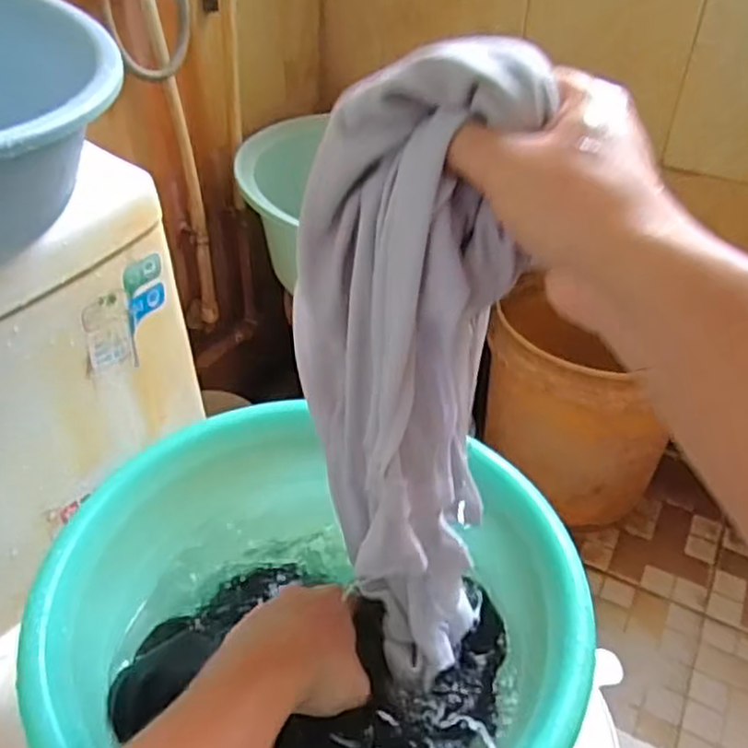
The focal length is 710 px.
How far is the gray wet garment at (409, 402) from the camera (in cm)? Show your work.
Edges: (499, 36), (397, 677)
True size ≈ 37.0 cm
Size in the image = √((499 - 397)² + (677 - 36)²) = 649 px
Distance = focal length × true size / size in the image = 710 × 37.0 / 649 = 40.5 cm
